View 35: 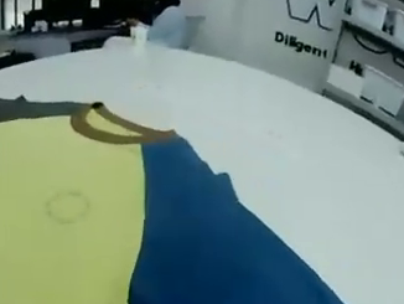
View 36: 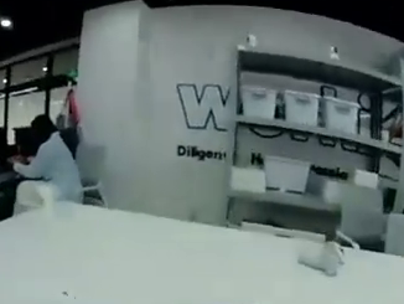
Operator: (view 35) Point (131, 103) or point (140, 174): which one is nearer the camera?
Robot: Point (140, 174) is the nearer one.
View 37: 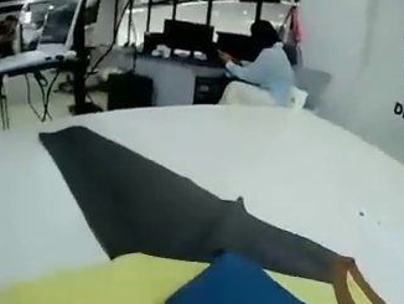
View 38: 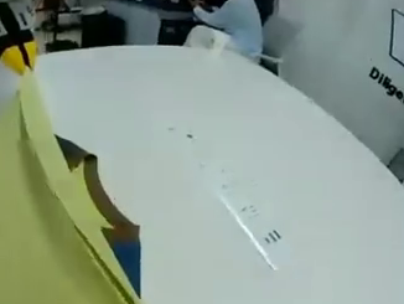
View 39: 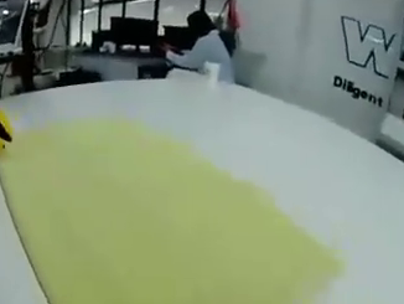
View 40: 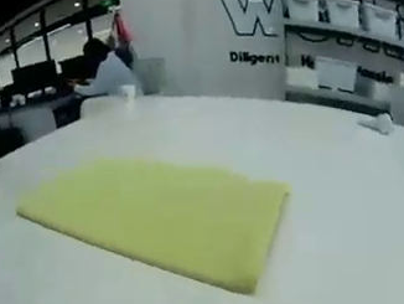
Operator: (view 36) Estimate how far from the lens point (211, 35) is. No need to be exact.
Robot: Roughly 261 cm from the viewpoint.
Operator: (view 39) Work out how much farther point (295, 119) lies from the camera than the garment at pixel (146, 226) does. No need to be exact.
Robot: Roughly 53 cm.
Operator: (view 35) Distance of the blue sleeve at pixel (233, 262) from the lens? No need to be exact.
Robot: The blue sleeve at pixel (233, 262) sits about 15 cm away.
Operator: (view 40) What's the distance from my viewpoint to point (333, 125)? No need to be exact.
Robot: 76 cm, roughly.
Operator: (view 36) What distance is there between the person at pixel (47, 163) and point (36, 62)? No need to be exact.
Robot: Best guess: 266 cm.
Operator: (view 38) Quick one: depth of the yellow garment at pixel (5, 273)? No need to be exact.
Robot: About 16 cm from the camera.
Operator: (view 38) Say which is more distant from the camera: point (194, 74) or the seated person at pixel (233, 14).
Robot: The farther one is the seated person at pixel (233, 14).
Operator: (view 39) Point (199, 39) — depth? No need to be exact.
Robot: Around 207 cm.
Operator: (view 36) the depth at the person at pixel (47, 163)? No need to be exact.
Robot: 188 cm.
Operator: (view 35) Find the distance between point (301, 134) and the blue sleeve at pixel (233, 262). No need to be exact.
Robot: Estimated: 30 cm.
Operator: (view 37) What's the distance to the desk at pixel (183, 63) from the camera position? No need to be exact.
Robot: 212 cm.
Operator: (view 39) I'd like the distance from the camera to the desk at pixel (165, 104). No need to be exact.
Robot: Around 57 cm.
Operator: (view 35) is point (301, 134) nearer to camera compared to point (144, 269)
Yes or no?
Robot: No
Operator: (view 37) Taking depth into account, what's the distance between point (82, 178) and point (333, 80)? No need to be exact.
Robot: I'd say 248 cm.
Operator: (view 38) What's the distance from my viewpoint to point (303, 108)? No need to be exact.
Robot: Around 72 cm.
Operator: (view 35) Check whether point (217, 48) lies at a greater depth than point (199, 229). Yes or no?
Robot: Yes
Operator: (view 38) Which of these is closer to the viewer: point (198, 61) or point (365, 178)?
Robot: Point (365, 178) is nearer.
